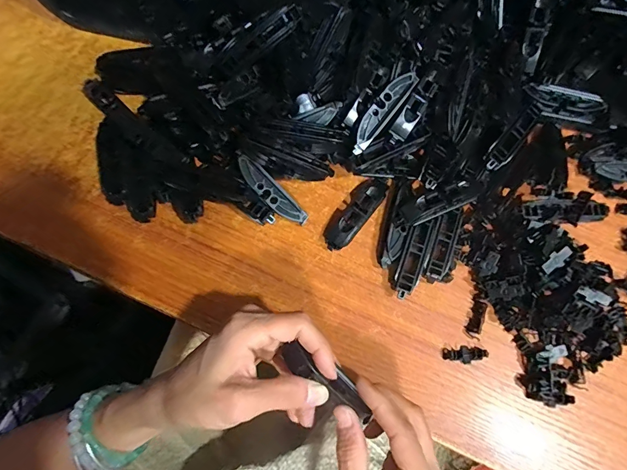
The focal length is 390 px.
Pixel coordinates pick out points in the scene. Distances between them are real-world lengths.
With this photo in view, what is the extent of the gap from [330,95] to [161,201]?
0.176 m

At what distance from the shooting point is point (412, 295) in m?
0.325

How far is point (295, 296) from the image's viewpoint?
33.0 centimetres

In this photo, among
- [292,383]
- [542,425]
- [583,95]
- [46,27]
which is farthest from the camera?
[46,27]

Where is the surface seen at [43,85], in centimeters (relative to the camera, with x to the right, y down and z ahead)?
(-26.0, -14.4, 38.6)

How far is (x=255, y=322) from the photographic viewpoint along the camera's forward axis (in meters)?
0.240

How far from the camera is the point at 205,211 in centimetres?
34.7

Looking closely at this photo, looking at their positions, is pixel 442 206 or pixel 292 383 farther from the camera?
pixel 442 206

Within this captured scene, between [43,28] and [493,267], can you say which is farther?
[43,28]

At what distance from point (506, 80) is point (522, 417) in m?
0.280

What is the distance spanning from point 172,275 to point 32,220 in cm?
13.1

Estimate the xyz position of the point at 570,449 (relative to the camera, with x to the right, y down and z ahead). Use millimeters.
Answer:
(200, 166, 292)

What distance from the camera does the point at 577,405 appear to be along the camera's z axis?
296 mm

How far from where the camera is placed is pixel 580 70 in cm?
34.8

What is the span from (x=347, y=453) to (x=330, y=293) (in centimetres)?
12.6

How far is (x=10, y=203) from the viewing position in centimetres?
35.5

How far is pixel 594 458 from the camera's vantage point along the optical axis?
28.9 centimetres

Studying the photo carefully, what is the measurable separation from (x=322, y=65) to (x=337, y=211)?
0.418ft

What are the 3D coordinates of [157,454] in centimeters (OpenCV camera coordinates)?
(-14.3, 20.2, 36.7)

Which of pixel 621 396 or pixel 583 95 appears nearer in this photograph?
pixel 621 396

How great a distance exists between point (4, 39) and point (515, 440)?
1.949ft

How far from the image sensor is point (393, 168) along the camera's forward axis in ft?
1.123

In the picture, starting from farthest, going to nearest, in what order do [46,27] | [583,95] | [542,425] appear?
1. [46,27]
2. [583,95]
3. [542,425]
